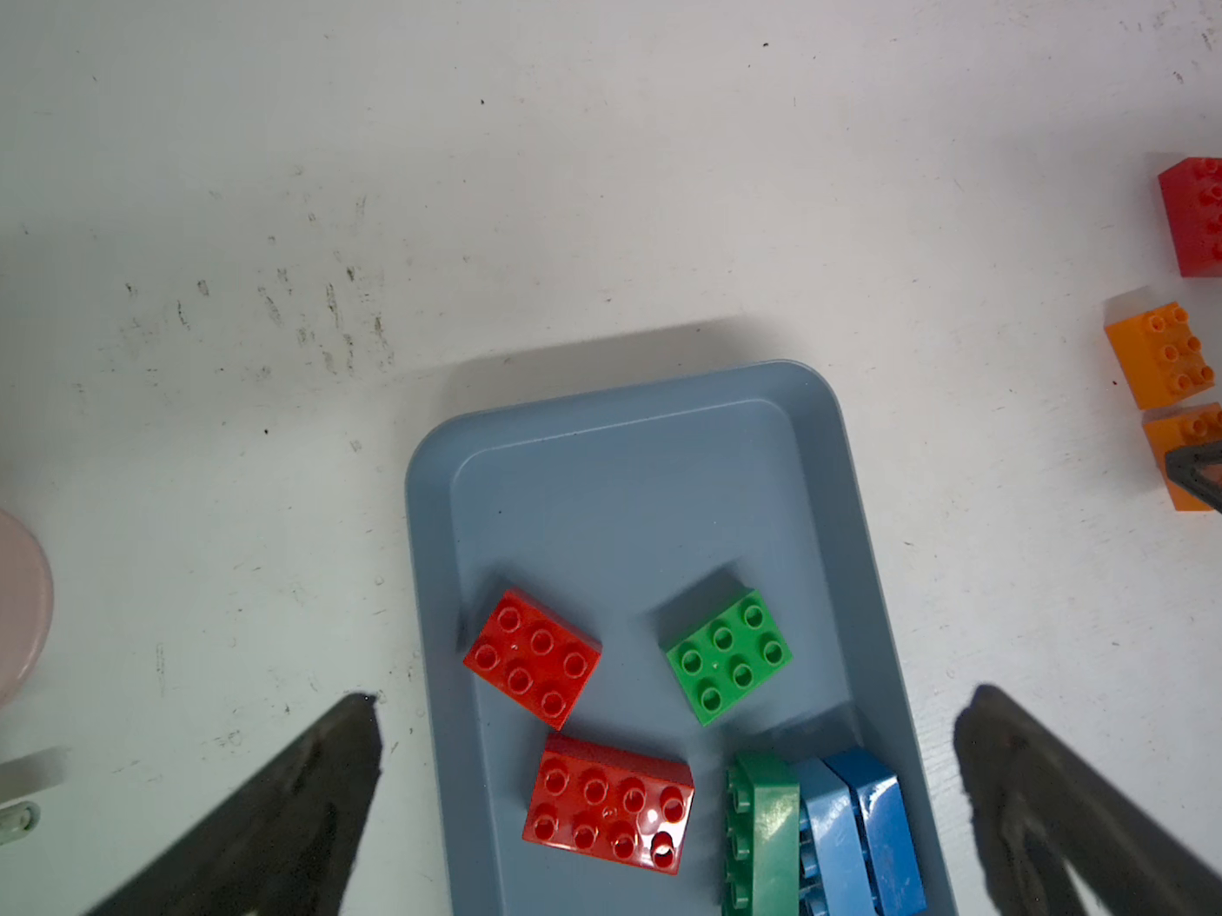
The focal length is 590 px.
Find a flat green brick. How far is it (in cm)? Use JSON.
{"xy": [728, 654], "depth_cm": 25.1}
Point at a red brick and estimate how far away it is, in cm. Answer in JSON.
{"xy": [1208, 215], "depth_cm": 34.2}
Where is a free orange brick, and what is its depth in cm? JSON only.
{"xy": [1159, 351], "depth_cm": 31.4}
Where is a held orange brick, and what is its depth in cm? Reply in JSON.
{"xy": [1186, 437], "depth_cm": 31.5}
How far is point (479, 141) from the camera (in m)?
0.305
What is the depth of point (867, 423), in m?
0.305
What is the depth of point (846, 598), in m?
0.270
